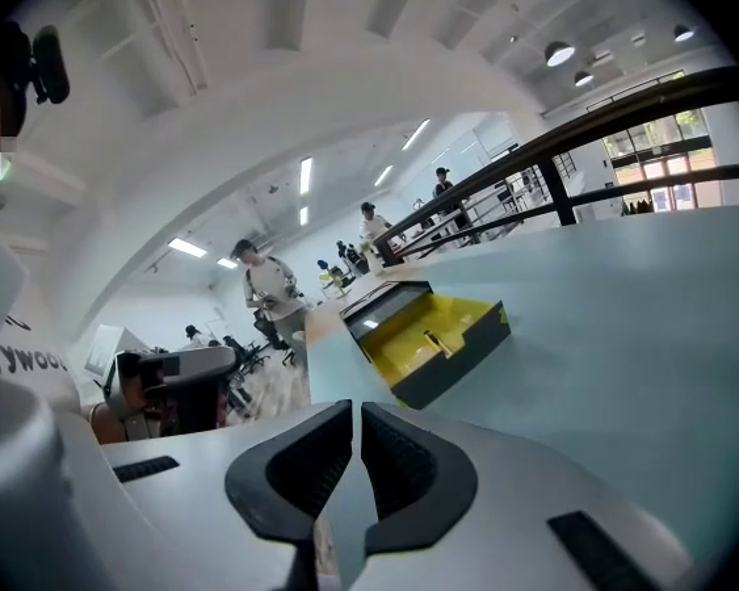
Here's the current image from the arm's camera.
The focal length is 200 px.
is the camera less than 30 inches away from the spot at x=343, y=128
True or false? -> False
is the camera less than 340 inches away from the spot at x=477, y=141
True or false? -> True
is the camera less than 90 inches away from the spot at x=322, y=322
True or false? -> True
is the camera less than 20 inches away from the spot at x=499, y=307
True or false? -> True
